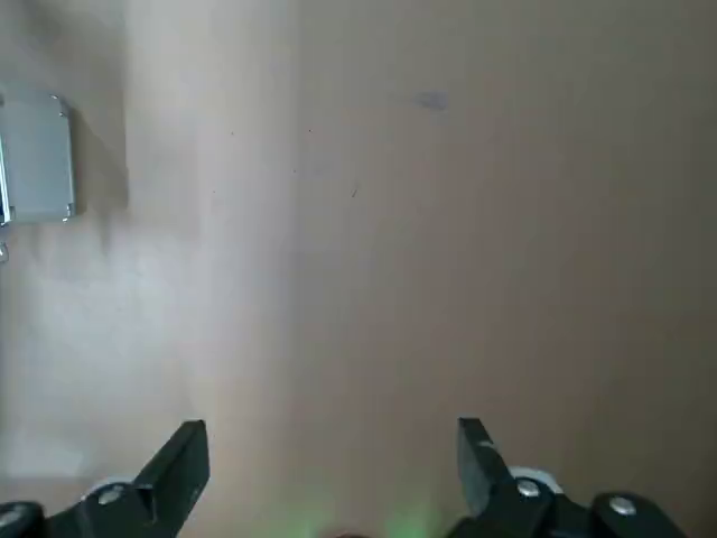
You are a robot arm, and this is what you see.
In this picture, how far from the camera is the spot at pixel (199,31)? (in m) around 0.553 metres
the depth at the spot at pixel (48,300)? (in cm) around 64.2 centimetres
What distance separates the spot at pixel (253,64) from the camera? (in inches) around 21.9 inches
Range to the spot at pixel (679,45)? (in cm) around 52.6 centimetres
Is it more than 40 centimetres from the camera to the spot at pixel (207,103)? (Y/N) Y
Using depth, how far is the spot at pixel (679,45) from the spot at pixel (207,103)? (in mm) around 595 millimetres
